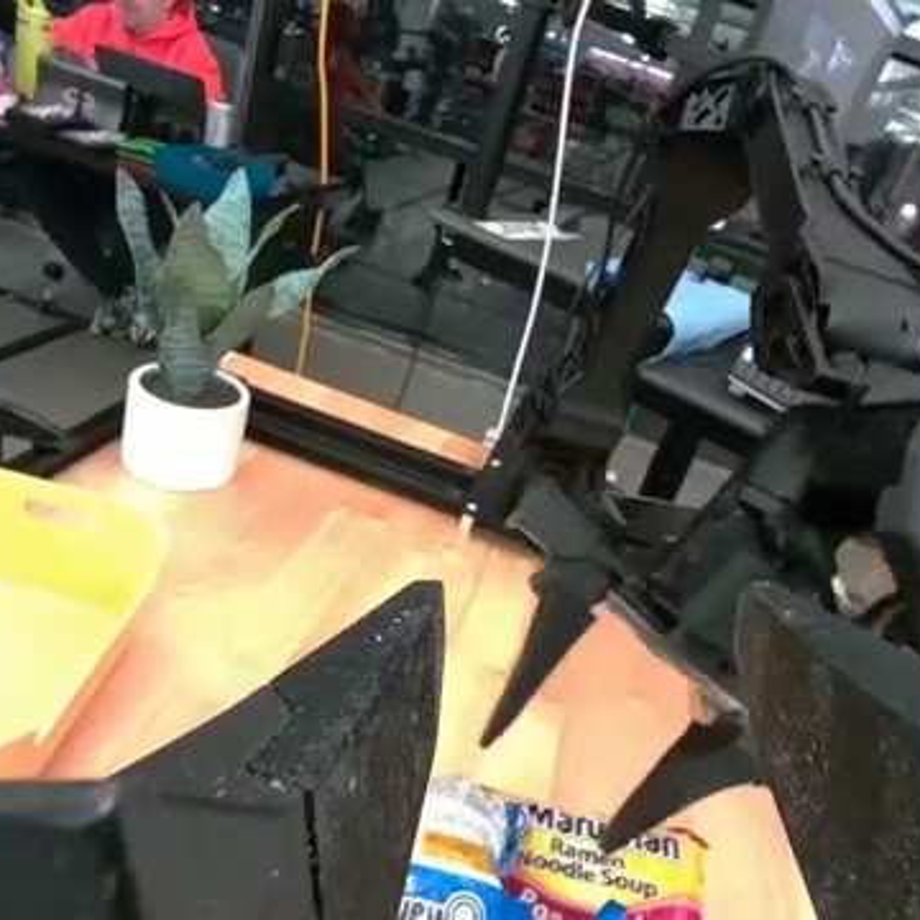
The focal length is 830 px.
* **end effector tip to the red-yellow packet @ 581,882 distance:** 32.8 cm.
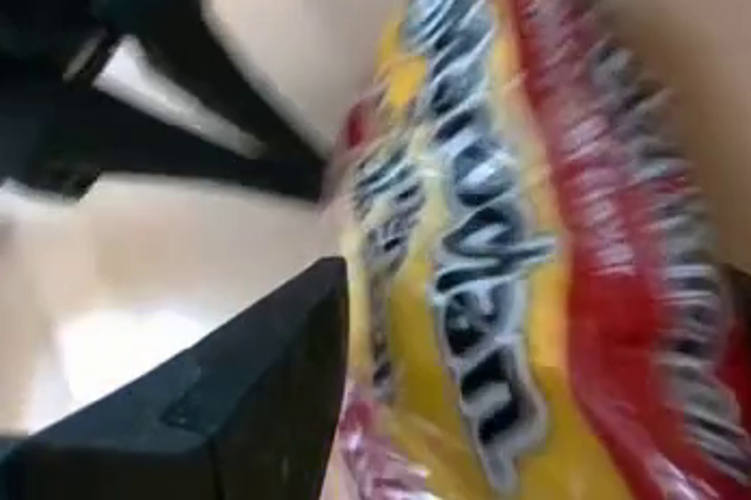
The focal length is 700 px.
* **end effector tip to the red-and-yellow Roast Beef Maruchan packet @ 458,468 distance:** 2.9 cm.
